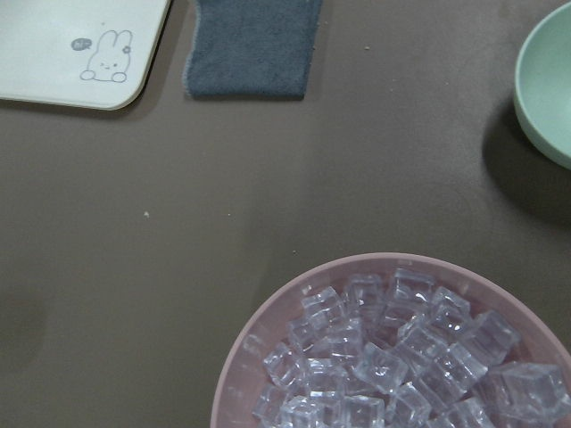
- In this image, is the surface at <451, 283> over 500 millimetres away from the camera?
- Nope
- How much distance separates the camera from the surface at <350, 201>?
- Its depth is about 347 millimetres.
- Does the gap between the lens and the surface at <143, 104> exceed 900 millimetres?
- Nope
